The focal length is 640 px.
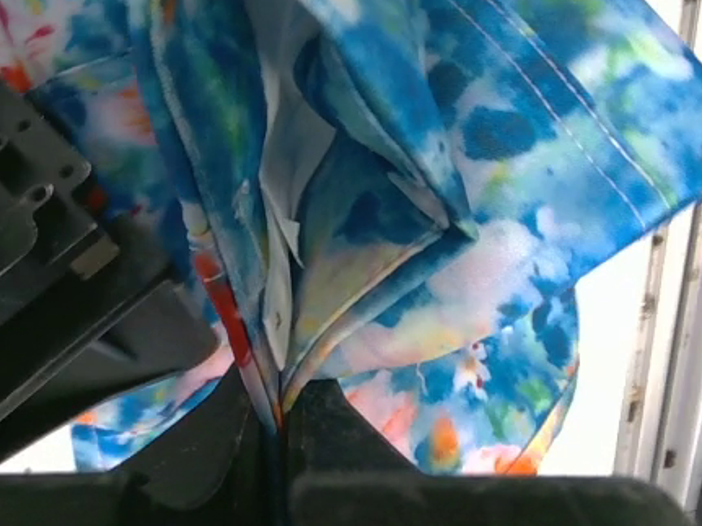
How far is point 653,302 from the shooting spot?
0.301 m

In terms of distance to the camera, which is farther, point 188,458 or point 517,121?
point 517,121

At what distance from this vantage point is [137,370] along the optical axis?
0.170 metres

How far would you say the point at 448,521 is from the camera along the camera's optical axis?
3.2 cm

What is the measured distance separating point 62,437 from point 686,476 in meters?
0.314

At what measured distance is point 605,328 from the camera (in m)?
0.282

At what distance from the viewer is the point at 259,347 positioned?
0.107 m

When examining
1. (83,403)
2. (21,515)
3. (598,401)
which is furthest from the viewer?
(598,401)

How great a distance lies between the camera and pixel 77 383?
0.157m

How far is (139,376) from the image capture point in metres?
0.172

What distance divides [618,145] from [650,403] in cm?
24.9

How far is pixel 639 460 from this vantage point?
1.130ft

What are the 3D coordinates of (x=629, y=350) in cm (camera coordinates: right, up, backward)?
(13.1, -4.2, -30.7)

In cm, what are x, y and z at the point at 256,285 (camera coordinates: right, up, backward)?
(-1.6, -0.4, -10.9)

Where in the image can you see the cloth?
(437,129)

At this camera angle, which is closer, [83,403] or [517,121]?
[517,121]

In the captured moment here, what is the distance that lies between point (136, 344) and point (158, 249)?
0.123ft

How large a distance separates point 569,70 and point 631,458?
0.939 ft
